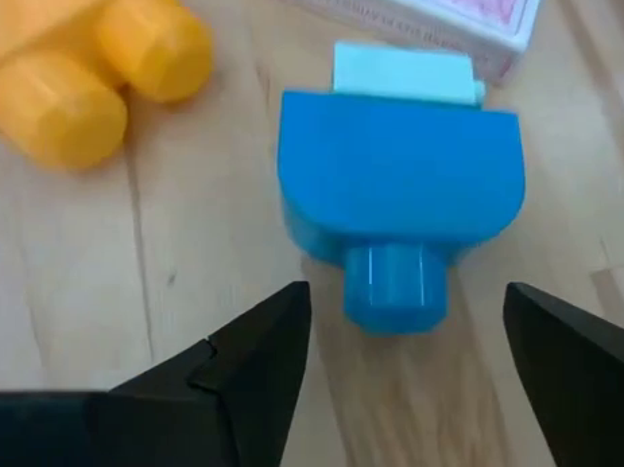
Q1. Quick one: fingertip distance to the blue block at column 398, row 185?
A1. 3.0 centimeters

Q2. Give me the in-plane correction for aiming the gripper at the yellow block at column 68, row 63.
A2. 8.7 centimeters left, then 5.7 centimeters up

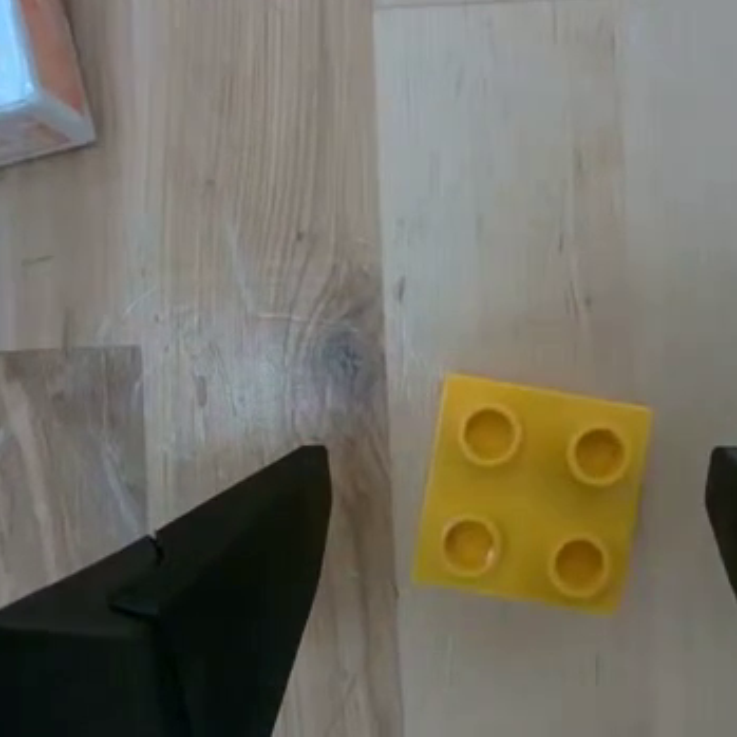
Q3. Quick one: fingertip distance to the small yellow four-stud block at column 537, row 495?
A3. 0.8 centimeters

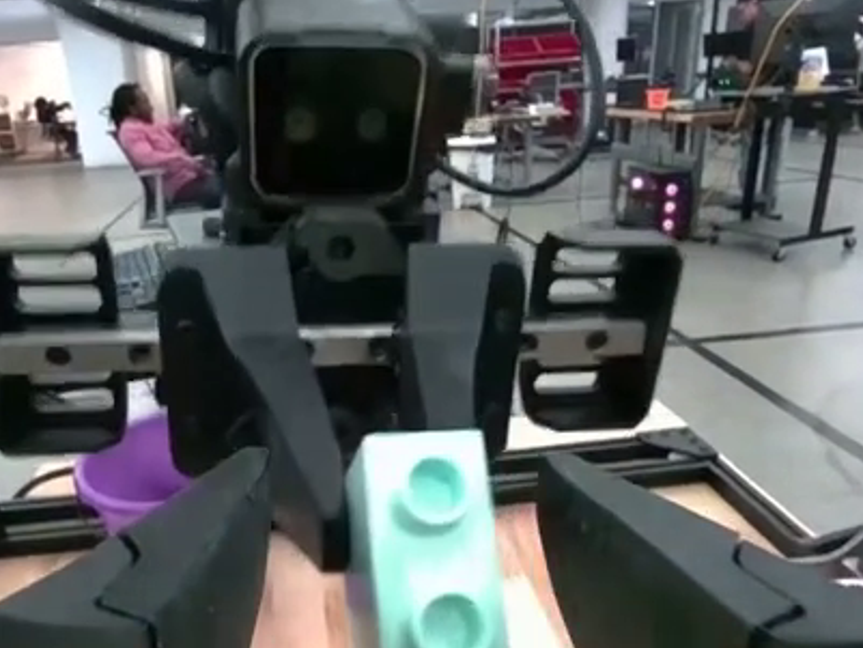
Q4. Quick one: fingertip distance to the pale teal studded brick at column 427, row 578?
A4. 2.7 centimeters

